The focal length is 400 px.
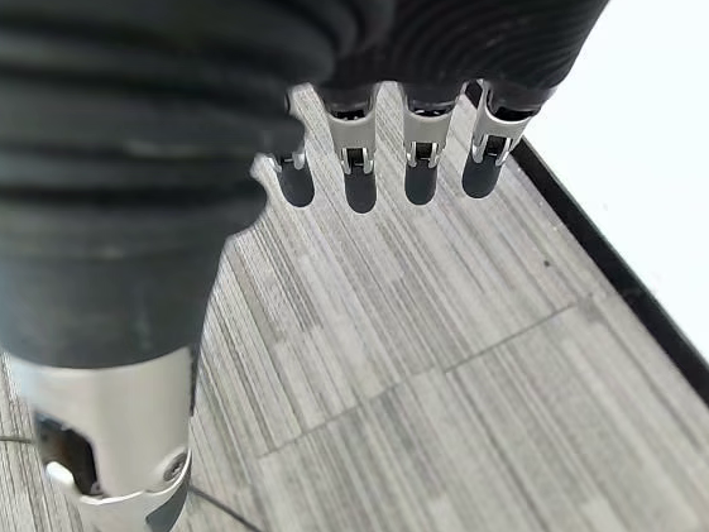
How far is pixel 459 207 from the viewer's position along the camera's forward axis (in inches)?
30.93

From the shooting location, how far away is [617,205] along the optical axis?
2.227ft

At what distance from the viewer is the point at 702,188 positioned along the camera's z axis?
54.3cm

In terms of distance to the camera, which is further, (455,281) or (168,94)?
(455,281)

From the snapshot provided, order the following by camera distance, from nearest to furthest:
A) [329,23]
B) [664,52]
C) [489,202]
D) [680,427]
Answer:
[329,23], [664,52], [680,427], [489,202]

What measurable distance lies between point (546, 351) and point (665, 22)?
467 mm

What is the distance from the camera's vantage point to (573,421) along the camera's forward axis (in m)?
0.612

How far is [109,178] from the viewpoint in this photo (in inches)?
2.93

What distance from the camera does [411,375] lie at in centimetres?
63.9

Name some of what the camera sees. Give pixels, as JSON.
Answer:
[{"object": "white panel", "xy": [669, 159]}]

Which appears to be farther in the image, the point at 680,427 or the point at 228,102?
the point at 680,427

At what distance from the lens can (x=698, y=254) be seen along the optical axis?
0.578 m

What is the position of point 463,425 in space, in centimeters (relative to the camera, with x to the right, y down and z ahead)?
(16.7, 24.6, 60.6)

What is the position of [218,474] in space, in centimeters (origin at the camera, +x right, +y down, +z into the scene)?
(-20.1, 30.7, 56.6)

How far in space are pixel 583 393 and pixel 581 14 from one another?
69.4 cm

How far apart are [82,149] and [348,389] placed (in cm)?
59.7

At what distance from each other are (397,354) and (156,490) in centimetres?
54.7

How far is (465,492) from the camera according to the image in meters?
0.565
